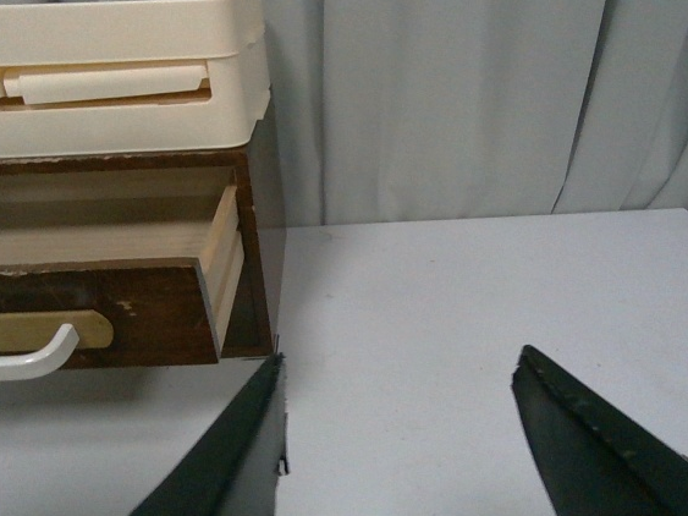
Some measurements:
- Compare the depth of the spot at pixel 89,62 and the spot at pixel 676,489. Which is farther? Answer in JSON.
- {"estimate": "spot at pixel 89,62"}
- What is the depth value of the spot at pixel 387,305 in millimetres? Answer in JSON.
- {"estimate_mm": 570}
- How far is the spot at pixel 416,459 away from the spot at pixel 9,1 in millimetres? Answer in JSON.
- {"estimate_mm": 626}
